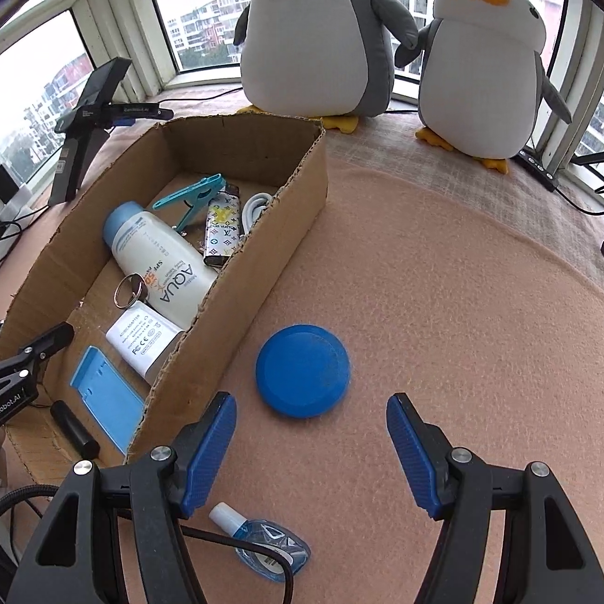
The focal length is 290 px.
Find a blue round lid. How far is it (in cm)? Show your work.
Pixel: (302, 372)
Opposite edges: (255, 371), (349, 371)
Span in the image = 349 - 255 = 94 px
Real span ≈ 4.9 cm
Distance = focal length × real span / span in the image = 290 × 4.9 / 94 = 15.1 cm
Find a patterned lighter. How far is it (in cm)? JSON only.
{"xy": [222, 223], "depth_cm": 17.2}
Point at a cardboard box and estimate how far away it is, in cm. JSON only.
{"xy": [268, 154], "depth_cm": 18.6}
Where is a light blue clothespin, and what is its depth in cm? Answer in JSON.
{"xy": [196, 196], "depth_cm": 17.4}
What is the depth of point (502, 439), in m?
0.132
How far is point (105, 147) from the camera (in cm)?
31.1
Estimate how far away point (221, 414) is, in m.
0.097
